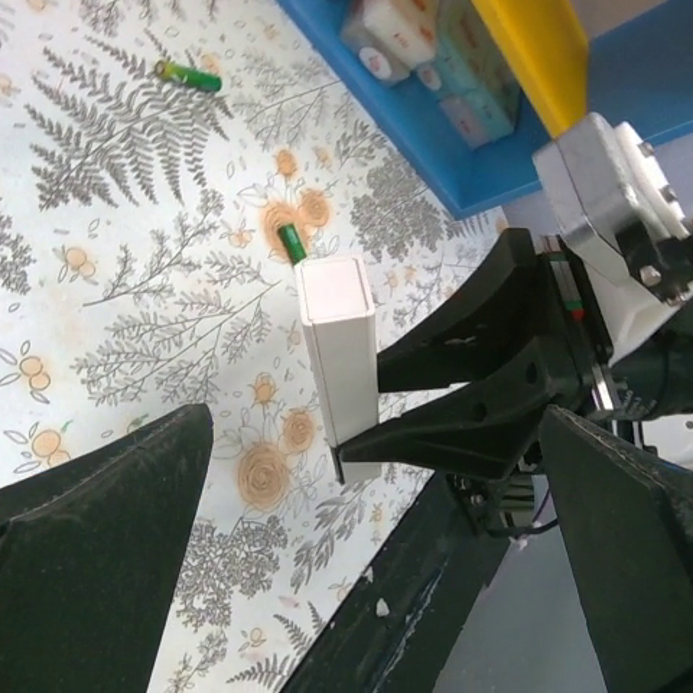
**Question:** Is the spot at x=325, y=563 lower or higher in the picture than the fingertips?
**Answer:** lower

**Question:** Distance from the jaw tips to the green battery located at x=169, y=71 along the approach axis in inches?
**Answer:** 10.5

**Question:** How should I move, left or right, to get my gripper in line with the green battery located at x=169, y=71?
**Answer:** left

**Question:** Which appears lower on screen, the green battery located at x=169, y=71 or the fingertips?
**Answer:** the fingertips

